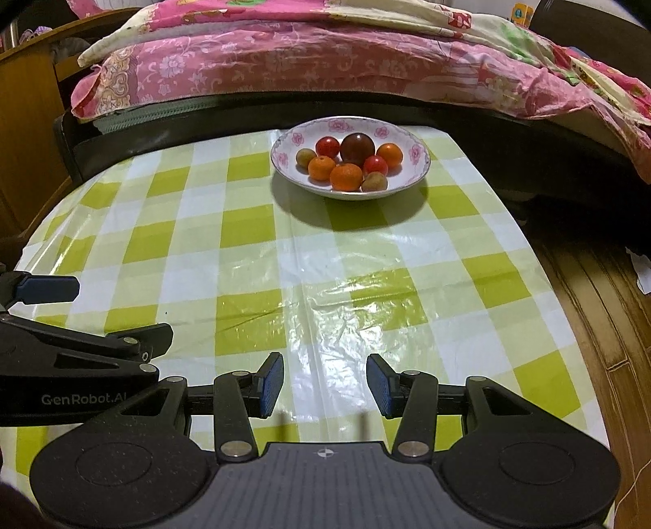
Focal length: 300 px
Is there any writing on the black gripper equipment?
Yes, there is white lettering on the part at the left.

Estimate the real-world distance between pixel (342, 387) and the dark round fruit at pixel (357, 149). I need it in cm. Tell me briefly.
It's about 25.7 centimeters.

Give me the direct distance from the glossy green-and-white checked cloth at pixel (244, 244) to pixel (372, 93). I need it in cm. Tell me briefly.
Just about 30.3 centimeters.

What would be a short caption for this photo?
Robot gripper facing a plate of small fruit

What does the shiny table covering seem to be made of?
Plastic or vinyl

